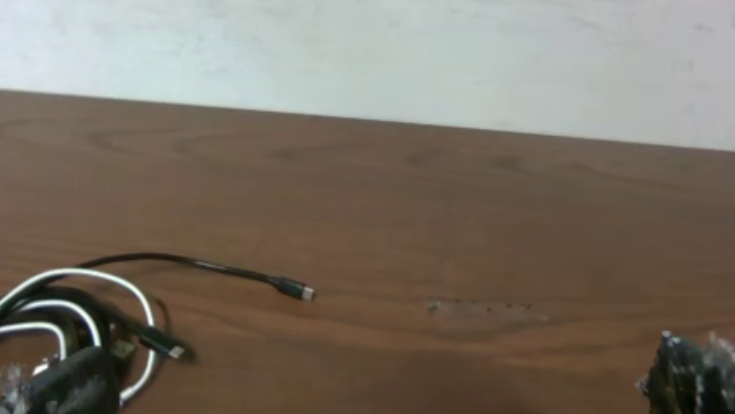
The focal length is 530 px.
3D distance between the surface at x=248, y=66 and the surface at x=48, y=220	269 millimeters
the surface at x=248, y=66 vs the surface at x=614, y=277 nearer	The surface at x=614, y=277
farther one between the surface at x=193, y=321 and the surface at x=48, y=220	The surface at x=48, y=220
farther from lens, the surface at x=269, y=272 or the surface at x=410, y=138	The surface at x=410, y=138
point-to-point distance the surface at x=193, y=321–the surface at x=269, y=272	65 millimeters
